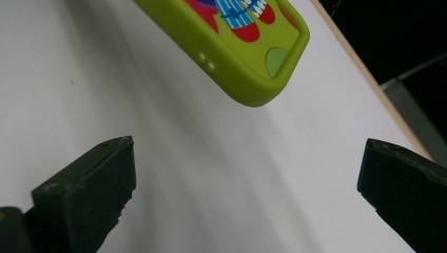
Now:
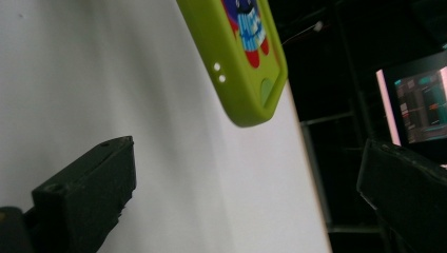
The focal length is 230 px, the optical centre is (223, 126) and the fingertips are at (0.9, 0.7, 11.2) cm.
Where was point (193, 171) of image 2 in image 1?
[248, 166]
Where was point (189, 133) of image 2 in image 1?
[234, 130]
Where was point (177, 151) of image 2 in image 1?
[224, 150]
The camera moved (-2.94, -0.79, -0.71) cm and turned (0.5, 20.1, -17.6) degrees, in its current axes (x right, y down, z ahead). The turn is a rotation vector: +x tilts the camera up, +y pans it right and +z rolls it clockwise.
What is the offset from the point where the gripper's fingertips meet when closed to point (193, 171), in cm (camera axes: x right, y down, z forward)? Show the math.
In image 1: (248, 166)
Lens distortion: small
Corrected for the turn = (248, 166) rotated by (-0.5, -20.1, 17.6) degrees = (153, 163)
Parallax in x = 153 - 193 = -40 px
Pixels from centre = 153 - 223 = -70 px
Depth = (focal length * move right - pixels from centre * move ahead) / parallax = (230 * (-2.94) - (-70) * (-0.71)) / (-40) = (-676.2 - 49.7) / (-40) = -725.9 / (-40) = 18.1 cm
Right of the camera = (x - centre x) * depth / focal length = (193 - 223) * 18.1 / 230 = -2.4 cm
Down from the camera = (y - centre y) * depth / focal length = (171 - 126) * 18.1 / 230 = 3.5 cm
Offset = (right, down, depth) - fingertips = (-2.4, 3.5, 18.1) - (0.9, 0.7, 11.2) = (-3.3, 2.8, 6.9) cm
Between the fingers? no
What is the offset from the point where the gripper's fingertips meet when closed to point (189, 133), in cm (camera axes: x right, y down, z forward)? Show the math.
In image 1: (234, 130)
Lens distortion: small
Corrected for the turn = (234, 130) rotated by (-0.5, -20.1, 17.6) degrees = (150, 123)
Parallax in x = 150 - 189 = -39 px
Pixels from centre = 150 - 223 = -73 px
Depth = (focal length * move right - pixels from centre * move ahead) / parallax = (230 * (-2.94) - (-73) * (-0.71)) / (-39) = (-676.2 - 51.83) / (-39) = -728.03 / (-39) = 18.7 cm
Right of the camera = (x - centre x) * depth / focal length = (189 - 223) * 18.7 / 230 = -2.8 cm
Down from the camera = (y - centre y) * depth / focal length = (133 - 126) * 18.7 / 230 = 0.6 cm
Offset = (right, down, depth) - fingertips = (-2.8, 0.6, 18.7) - (0.9, 0.7, 11.2) = (-3.7, -0.1, 7.5) cm
Between the fingers? no
